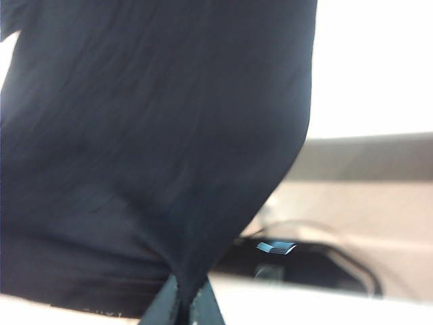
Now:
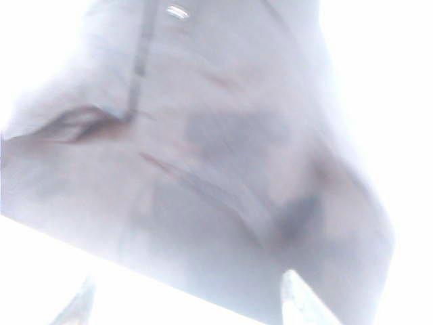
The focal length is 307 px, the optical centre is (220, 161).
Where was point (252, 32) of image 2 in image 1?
out of view
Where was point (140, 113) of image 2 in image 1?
out of view
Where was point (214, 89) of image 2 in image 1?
out of view
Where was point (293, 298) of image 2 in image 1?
on the gripper
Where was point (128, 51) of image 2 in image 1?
out of view
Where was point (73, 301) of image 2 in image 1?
on the gripper
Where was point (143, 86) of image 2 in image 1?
out of view
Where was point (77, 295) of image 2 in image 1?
on the gripper
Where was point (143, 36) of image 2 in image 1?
out of view
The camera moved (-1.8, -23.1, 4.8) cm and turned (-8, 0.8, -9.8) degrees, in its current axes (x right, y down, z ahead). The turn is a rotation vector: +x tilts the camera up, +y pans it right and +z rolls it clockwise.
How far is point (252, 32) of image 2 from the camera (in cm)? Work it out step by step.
Same point in image 1: out of view, so can't triangulate
Estimated depth ~ 28.8 cm
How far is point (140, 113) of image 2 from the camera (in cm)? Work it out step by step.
Same point in image 1: out of view, so can't triangulate
Estimated depth ~ 30.6 cm
